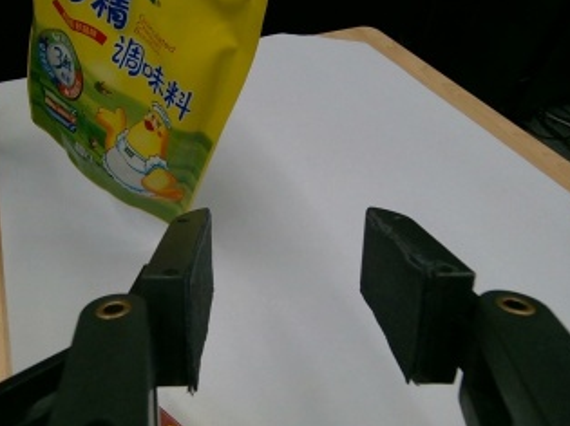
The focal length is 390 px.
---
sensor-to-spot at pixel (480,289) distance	323 millimeters.
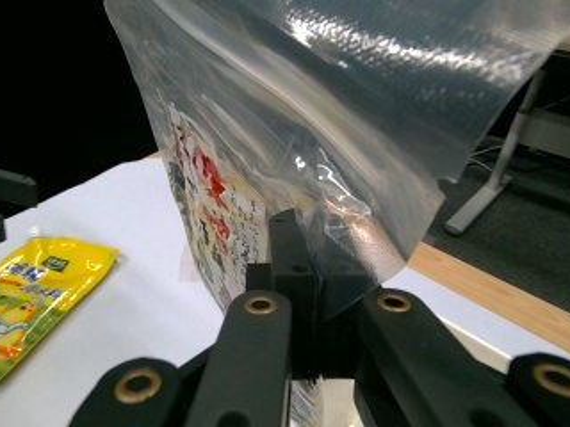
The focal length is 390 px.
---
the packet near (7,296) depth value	439 millimeters.
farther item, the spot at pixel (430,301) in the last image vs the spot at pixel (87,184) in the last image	The spot at pixel (87,184) in the last image.
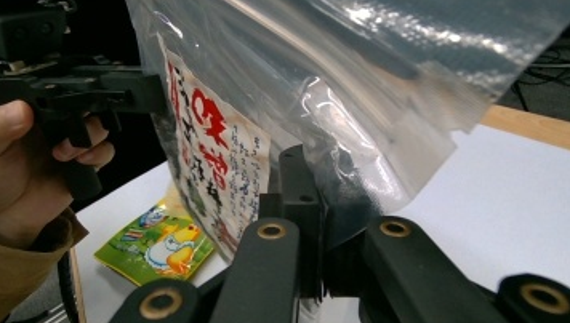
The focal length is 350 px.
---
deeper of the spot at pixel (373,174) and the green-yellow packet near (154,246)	The green-yellow packet near (154,246).
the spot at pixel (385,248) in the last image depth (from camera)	66 millimeters.
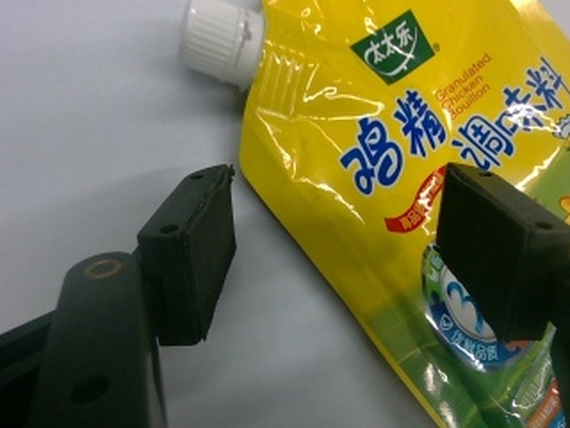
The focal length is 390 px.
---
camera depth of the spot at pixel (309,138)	117 millimeters.
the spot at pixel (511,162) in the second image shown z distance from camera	1930 millimeters.
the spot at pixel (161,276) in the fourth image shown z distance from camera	72 millimeters.
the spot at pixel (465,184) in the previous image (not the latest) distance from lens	378 millimeters.
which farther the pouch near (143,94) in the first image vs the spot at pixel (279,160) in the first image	The spot at pixel (279,160) in the first image.
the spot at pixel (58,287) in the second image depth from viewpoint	459 millimeters.
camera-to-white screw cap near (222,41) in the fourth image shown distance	107 millimeters.
